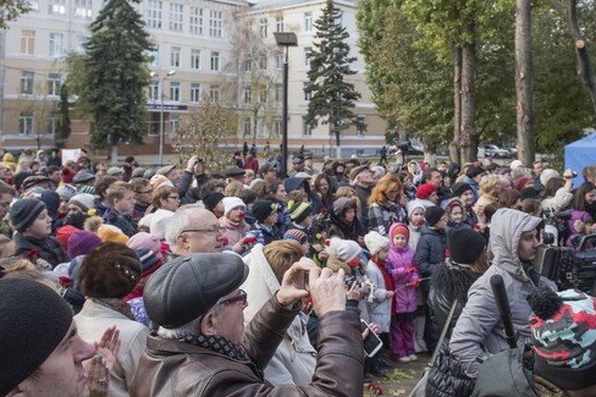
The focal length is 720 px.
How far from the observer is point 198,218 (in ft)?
15.0

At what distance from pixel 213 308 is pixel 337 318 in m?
0.43

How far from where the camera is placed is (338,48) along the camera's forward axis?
2261 inches

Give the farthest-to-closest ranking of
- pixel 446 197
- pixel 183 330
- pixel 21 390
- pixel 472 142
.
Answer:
pixel 472 142, pixel 446 197, pixel 183 330, pixel 21 390

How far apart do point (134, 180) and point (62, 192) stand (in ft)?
6.27

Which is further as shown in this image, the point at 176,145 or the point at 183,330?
the point at 176,145

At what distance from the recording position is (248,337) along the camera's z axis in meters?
3.14

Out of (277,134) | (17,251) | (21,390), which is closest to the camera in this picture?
(21,390)

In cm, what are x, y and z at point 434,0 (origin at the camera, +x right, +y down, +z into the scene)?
(412, -597, 2165)

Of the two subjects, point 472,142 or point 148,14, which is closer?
point 472,142

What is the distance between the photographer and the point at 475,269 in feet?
17.1

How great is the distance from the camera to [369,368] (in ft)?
24.5

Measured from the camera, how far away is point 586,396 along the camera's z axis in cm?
245

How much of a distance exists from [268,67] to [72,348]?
63350mm

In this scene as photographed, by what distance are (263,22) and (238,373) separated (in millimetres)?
71184

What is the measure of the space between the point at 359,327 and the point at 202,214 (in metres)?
2.34

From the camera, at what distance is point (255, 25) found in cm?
7038

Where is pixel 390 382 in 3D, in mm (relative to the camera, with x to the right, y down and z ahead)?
(953, 1908, 7341)

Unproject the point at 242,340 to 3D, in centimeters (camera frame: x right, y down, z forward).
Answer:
(-21, 54, 276)

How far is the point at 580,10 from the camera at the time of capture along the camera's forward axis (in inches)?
1236

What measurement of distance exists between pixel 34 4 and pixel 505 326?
61.0 metres

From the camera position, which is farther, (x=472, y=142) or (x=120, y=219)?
(x=472, y=142)

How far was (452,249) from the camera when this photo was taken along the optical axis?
5.29m
